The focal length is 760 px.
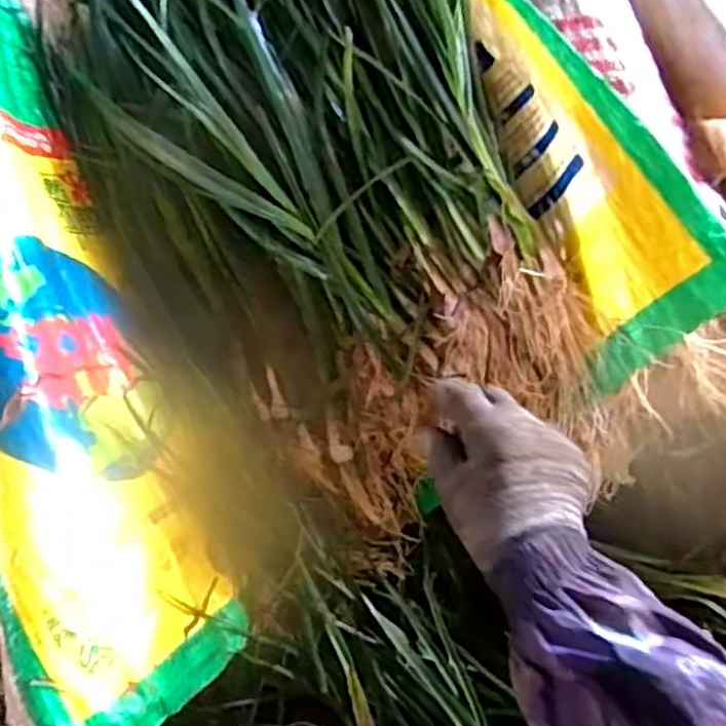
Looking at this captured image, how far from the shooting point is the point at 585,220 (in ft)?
1.70

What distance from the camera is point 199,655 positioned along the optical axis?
1.635 ft

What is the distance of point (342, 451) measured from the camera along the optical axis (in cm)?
58.0

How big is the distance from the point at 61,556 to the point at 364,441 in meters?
0.23

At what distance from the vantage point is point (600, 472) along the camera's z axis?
559 mm

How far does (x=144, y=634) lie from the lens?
0.47 metres

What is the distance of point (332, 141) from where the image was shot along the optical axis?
22.60 inches

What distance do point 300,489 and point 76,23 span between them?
46.3cm

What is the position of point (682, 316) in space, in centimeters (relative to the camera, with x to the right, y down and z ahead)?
(19.3, -2.8, 48.3)

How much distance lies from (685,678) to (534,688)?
75mm

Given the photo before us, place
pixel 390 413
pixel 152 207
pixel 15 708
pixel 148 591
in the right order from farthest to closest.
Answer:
pixel 152 207, pixel 390 413, pixel 148 591, pixel 15 708

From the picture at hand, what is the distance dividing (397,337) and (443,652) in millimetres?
262

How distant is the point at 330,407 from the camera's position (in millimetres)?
582

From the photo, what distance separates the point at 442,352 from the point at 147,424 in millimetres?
223

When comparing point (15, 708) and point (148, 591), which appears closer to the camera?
point (15, 708)

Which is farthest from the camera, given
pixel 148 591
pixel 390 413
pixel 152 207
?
pixel 152 207

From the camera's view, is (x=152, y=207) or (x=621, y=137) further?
(x=152, y=207)

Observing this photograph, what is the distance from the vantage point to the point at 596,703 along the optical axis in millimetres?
357

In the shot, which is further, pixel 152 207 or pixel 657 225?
pixel 152 207

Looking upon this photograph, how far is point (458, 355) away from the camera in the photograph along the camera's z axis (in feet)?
1.77

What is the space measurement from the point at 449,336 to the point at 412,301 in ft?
0.13

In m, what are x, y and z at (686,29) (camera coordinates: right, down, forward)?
(0.238, -0.247, 0.595)

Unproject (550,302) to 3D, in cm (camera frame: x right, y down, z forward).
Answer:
(12.3, -4.0, 51.8)
